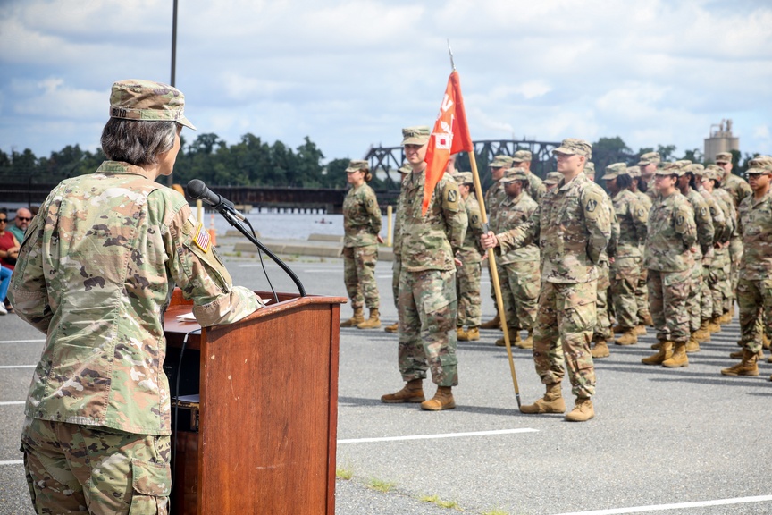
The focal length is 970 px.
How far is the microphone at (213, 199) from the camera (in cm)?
296.5
